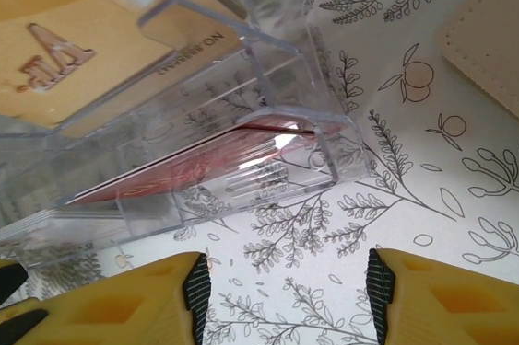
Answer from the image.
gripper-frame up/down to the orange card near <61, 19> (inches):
up: 2
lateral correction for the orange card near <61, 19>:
left
